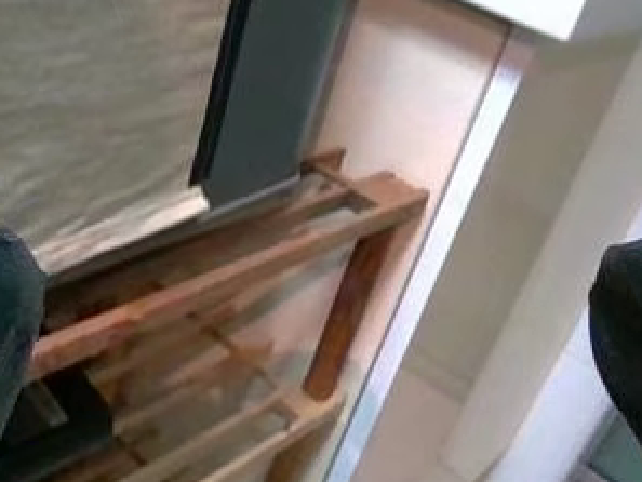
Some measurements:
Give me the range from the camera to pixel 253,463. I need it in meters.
0.63m
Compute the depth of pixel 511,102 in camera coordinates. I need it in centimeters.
55cm
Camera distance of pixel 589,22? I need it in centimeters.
51cm
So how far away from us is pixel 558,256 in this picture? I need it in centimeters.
87cm
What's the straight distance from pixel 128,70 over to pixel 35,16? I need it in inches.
2in
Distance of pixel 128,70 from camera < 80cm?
Yep
